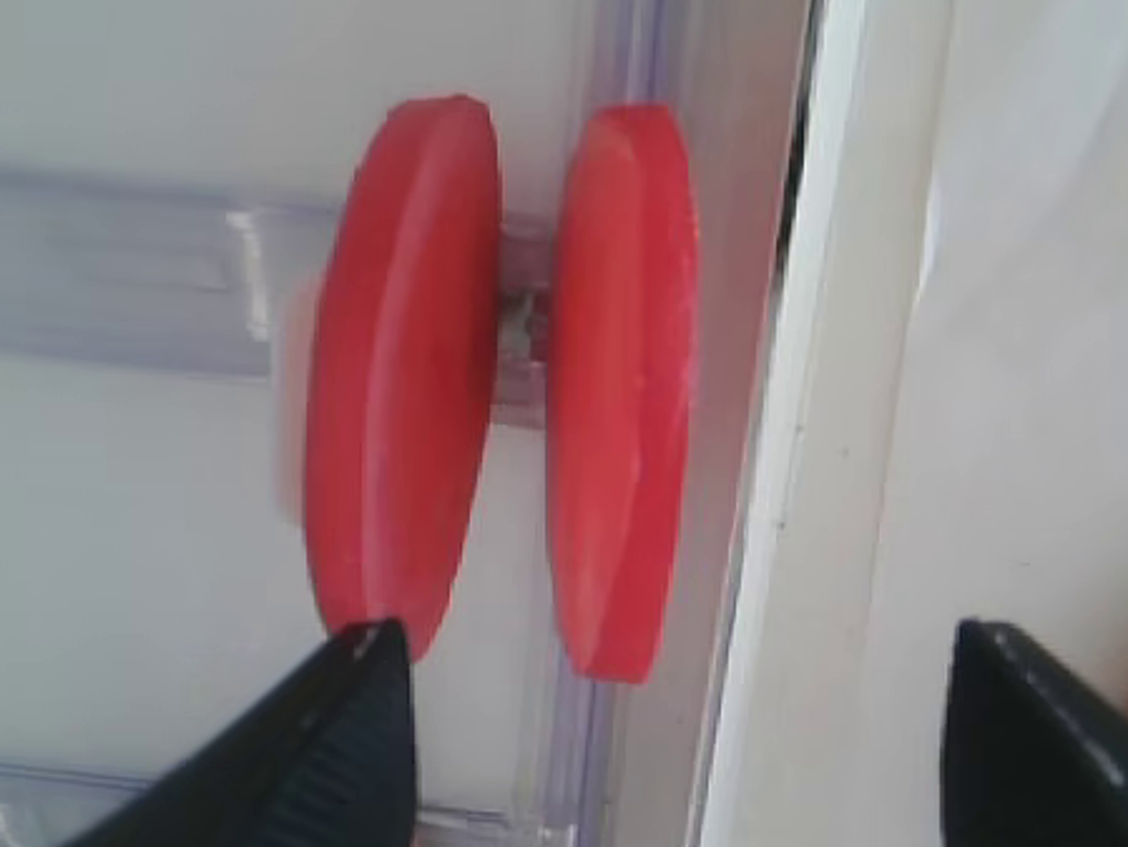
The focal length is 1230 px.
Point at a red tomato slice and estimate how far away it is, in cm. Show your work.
Location: (621, 378)
Endpoints: (605, 676), (635, 107)
Apparent size = √((635 − 605)² + (676 − 107)²) = 570 px
Actual size ≈ 7.2 cm
Depth = focal length × actual size / apparent size = 1230 × 7.2 / 570 = 15.5 cm
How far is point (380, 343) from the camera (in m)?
0.137
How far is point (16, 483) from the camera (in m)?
0.237
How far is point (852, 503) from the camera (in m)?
0.232
